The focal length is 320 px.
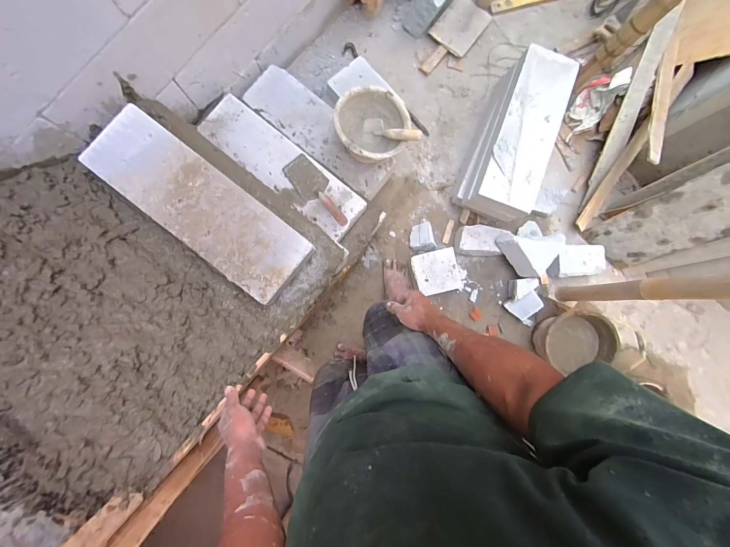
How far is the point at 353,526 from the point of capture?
0.977 ft

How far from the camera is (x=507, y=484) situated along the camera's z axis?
0.764 feet

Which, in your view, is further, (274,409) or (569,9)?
(569,9)

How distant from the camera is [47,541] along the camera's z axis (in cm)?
45.7

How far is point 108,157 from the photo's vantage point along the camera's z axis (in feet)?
2.773

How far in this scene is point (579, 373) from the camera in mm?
330

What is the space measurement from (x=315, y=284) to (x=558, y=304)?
3.915 ft

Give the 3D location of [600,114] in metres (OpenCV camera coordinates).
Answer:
(1.106, -0.747, 1.506)

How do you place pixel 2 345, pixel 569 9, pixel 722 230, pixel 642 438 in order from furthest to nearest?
pixel 569 9
pixel 722 230
pixel 2 345
pixel 642 438

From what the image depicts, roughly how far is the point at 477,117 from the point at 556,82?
0.372 meters

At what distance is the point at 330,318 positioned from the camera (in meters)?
1.415

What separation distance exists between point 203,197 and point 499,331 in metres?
1.275

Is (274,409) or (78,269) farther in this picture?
(274,409)

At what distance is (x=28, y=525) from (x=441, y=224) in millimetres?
1426

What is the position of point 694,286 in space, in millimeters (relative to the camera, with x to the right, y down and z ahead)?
(886, 36, 863)

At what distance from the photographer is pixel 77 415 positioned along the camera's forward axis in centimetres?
59.9

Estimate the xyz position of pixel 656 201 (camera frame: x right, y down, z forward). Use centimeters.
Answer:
(110.0, -27.2, 121.2)

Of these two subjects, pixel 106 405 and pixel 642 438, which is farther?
pixel 106 405

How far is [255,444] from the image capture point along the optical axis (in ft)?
1.815

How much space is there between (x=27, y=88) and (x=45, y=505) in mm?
841

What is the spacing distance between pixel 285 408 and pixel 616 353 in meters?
1.383

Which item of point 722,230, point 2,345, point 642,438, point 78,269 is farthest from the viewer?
point 722,230

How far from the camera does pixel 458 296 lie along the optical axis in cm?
144.5
